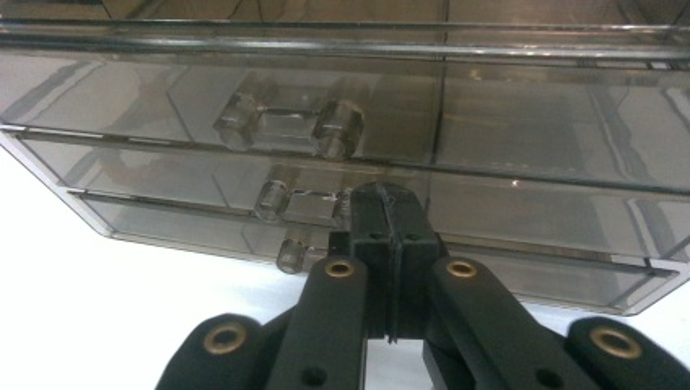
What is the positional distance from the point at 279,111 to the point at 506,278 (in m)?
0.09

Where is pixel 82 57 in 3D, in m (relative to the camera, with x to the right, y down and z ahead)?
(-0.068, -0.036, 0.091)

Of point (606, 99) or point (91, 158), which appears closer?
point (606, 99)

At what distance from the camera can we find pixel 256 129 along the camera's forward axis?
3.57 inches

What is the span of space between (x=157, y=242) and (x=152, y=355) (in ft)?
0.17

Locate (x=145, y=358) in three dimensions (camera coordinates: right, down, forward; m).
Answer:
(-0.078, 0.064, 0.138)

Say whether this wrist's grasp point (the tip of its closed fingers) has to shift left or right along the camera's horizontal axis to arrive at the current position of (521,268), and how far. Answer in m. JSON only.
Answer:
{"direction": "right", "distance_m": 0.045}

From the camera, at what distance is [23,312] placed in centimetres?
15.4

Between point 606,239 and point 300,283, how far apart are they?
11.1cm

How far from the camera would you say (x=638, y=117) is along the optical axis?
0.06 meters

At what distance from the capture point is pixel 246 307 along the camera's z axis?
14.8cm

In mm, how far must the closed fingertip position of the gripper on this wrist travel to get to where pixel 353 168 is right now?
26

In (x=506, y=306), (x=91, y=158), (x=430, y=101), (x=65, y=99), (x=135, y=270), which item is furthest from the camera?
(x=135, y=270)

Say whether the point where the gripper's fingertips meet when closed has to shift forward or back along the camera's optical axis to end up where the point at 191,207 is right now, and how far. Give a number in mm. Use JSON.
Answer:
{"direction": "forward", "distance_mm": 25}

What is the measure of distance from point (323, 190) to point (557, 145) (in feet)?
0.19

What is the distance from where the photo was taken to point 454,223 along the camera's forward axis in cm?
9.3

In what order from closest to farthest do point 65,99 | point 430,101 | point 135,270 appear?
point 430,101, point 65,99, point 135,270

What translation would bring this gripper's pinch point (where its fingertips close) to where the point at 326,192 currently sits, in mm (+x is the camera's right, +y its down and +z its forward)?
(-14, -7, -18)

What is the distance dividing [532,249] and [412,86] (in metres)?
0.07

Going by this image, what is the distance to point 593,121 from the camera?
0.08m

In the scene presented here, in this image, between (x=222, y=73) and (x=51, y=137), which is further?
(x=51, y=137)

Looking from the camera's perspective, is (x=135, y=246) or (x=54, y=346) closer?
(x=54, y=346)

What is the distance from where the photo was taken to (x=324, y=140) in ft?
0.28

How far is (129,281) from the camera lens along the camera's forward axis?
6.26 inches

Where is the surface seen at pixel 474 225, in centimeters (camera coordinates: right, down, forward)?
(3.4, 0.8, 9.2)

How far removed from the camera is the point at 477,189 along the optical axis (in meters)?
0.10

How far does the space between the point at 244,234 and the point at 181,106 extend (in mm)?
62
